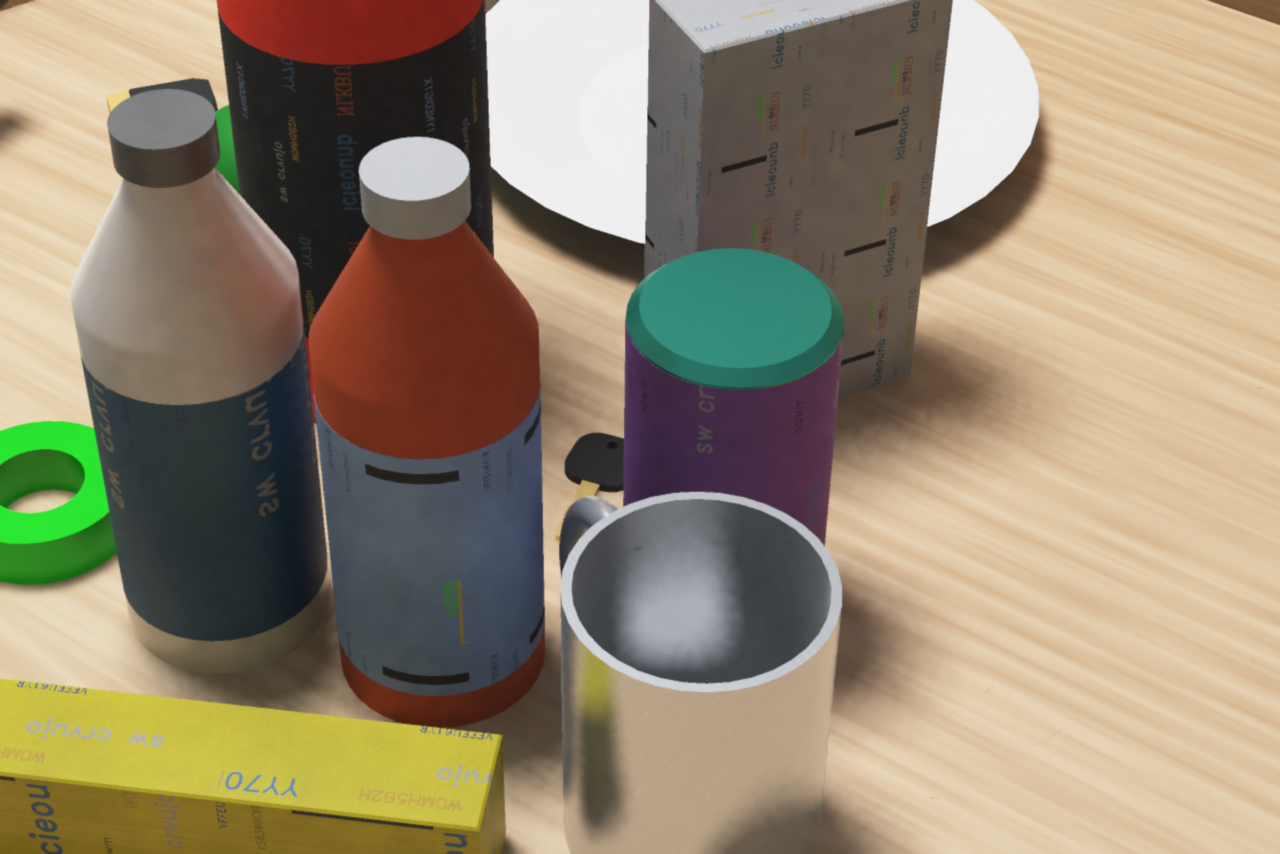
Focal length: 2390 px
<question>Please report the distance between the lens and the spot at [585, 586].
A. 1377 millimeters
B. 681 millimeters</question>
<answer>B</answer>
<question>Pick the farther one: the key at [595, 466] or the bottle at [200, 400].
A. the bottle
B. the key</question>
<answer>B</answer>
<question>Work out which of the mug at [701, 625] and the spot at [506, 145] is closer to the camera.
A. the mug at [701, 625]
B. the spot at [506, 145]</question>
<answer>A</answer>
